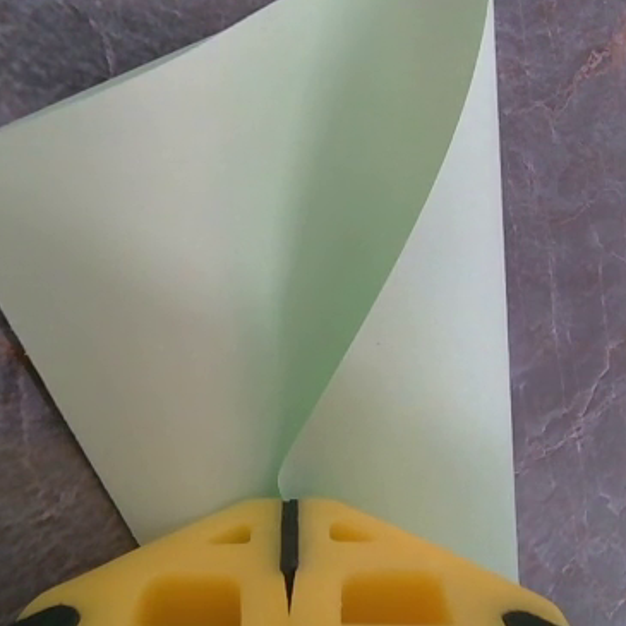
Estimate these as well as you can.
how far in front of the tool tip is the paper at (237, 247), along the approach
(Unit: mm) Format: JSON
Answer:
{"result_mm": 11}
In the gripper's frame, what's the up/down move from the current aim to the paper? (Unit: mm) Format: JSON Count down as positive.
Answer:
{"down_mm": -39}
How big is the sideways gap from the hand to the paper, and which way? (Unit: mm) Format: JSON Positive means right.
Answer:
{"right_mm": -7}
